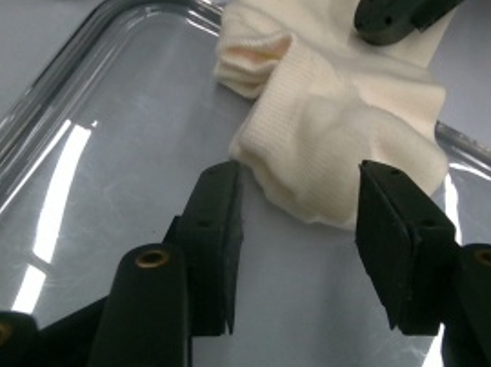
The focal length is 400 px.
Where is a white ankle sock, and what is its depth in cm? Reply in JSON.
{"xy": [331, 122], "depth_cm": 10.1}
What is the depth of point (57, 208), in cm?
11.9
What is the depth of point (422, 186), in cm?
11.0
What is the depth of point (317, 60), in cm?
11.1
